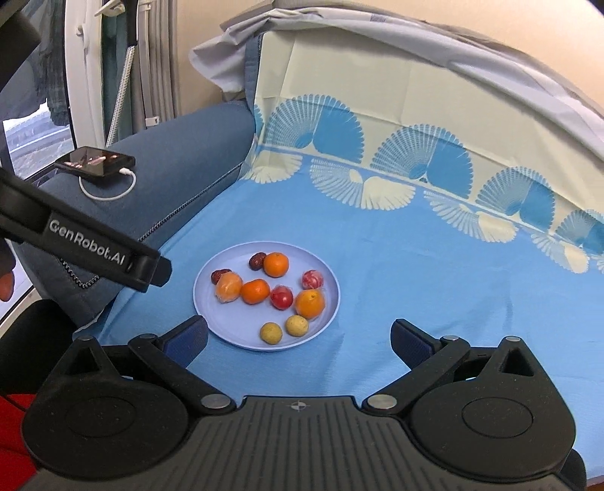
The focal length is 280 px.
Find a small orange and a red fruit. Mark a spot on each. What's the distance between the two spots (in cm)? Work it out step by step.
Small orange: pixel (275, 263), depth ≈ 41.5 cm
Red fruit: pixel (282, 297), depth ≈ 36.6 cm
Gap in the image plane ≈ 4.4 cm
Depth gap = 41.5 − 36.6 = 4.9 cm
Straight-line distance = √(gap in the image plane² + depth gap²) = √(4.4² + 4.9²) = 6.6 cm
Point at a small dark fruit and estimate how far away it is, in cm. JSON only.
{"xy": [256, 261], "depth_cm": 42.6}
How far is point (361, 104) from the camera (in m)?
0.63
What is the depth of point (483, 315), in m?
0.38
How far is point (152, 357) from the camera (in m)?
0.07
